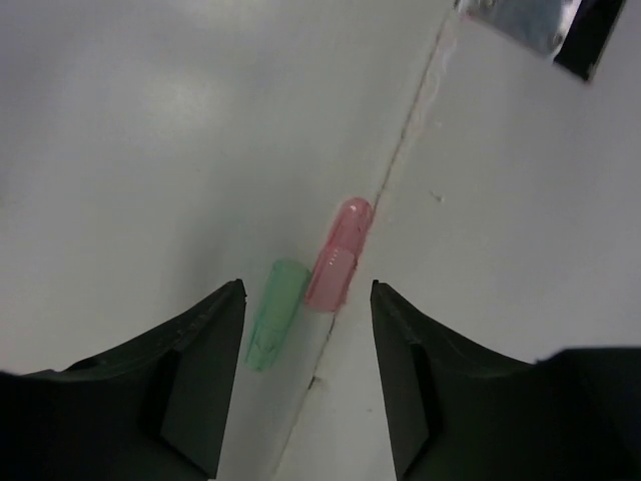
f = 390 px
Query: What's the camera depth reading for the spot at pixel (76, 37) in cm? Answer in JSON.
Result: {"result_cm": 21.2}
Query: Depth-wise, the table seen at (151, 150) or the green bar seen at (276, 312): which comes first? Answer in JSON.
Result: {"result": "table"}
Query: Estimate the camera's range to the spot at pixel (537, 124). In cm, please. Answer in JSON.
Result: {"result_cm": 29.4}
Query: From the green bar seen at (276, 312), how far is the table seen at (151, 150) in cm? Answer in JSON.
Result: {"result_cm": 13.2}
